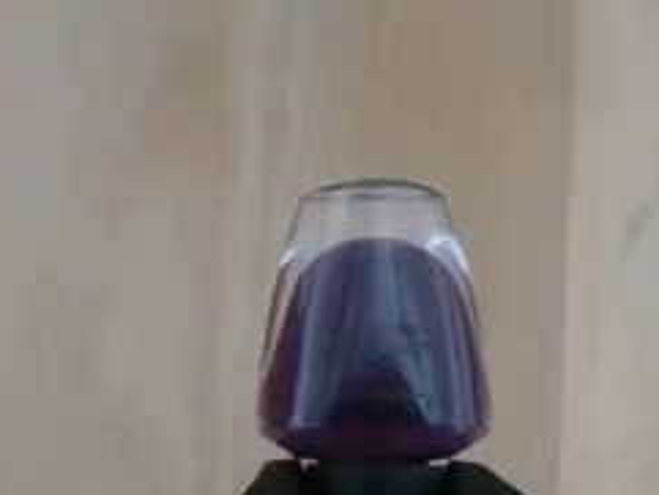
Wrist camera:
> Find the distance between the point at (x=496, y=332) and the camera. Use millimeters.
173 mm.
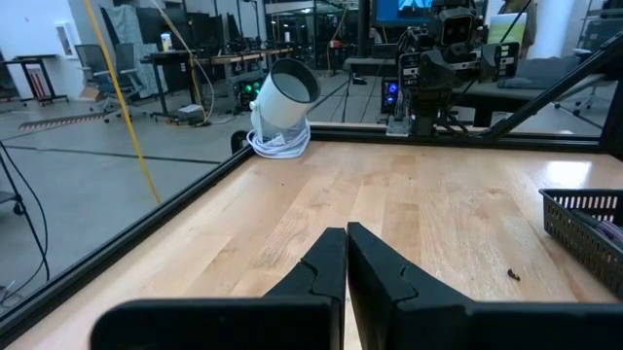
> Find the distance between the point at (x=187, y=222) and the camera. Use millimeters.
455 mm.
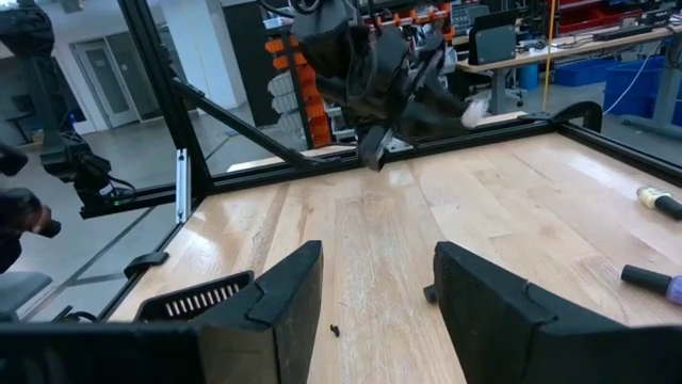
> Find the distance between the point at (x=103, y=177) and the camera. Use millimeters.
724 mm.
